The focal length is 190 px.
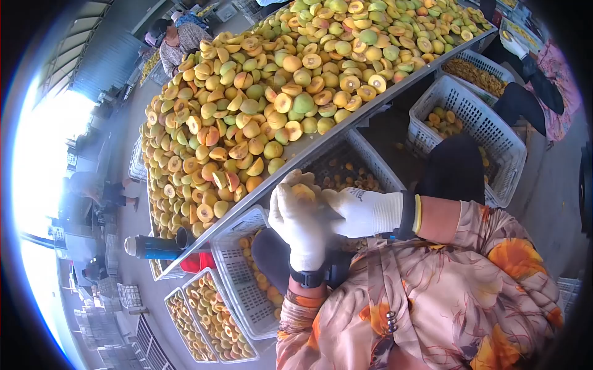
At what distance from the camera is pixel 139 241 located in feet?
1.667

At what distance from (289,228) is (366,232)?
11.8 centimetres

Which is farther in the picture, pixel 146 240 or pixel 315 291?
pixel 146 240

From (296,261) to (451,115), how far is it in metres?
0.991

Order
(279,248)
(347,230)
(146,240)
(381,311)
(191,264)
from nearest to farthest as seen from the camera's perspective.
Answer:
(381,311)
(347,230)
(279,248)
(146,240)
(191,264)

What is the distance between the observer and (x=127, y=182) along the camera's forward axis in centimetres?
168.9

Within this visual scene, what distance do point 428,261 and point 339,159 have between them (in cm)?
75.5

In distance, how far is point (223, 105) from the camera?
55.2 centimetres

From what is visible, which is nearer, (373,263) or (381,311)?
(381,311)

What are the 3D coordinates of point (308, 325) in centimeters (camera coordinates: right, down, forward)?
(0.6, 24.9, 28.9)

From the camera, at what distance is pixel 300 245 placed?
0.960ft

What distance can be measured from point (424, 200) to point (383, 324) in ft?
0.610

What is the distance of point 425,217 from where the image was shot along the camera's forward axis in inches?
9.29

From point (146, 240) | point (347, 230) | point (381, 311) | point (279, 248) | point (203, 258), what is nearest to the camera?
point (381, 311)

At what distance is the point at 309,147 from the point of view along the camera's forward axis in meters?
0.521

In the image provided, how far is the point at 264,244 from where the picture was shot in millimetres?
449

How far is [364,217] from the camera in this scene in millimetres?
270

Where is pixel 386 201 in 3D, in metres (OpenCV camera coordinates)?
(0.122, 0.016, 0.269)

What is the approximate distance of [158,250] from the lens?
0.578m

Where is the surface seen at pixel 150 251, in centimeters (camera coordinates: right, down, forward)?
(-61.2, 23.7, 53.6)

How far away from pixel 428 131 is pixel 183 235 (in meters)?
1.034

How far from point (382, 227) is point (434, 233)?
87 mm
